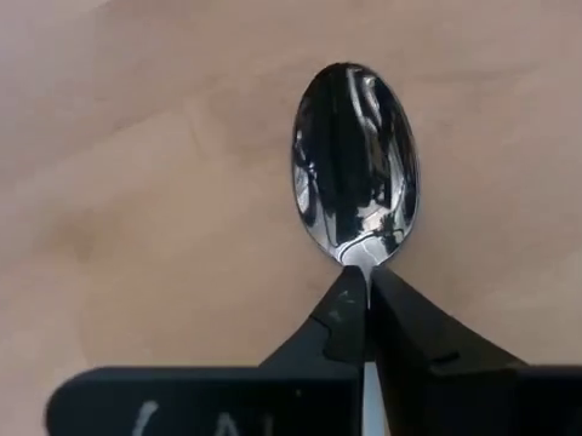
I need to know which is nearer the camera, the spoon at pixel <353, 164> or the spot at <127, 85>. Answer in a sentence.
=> The nearer to the camera, of the spoon at pixel <353, 164> and the spot at <127, 85>, is the spoon at pixel <353, 164>.
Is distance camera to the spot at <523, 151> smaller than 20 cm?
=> Yes.
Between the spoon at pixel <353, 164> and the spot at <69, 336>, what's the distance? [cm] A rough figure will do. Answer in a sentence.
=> The distance separating the spoon at pixel <353, 164> and the spot at <69, 336> is roughly 10 cm.
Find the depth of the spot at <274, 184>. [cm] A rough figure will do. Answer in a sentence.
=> In camera coordinates, the spot at <274, 184> has a depth of 12 cm.
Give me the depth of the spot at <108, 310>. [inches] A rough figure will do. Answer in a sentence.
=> The distance between the lens and the spot at <108, 310> is 5 in.
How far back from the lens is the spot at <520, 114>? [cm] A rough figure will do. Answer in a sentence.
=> In this image, the depth of the spot at <520, 114> is roughly 11 cm.
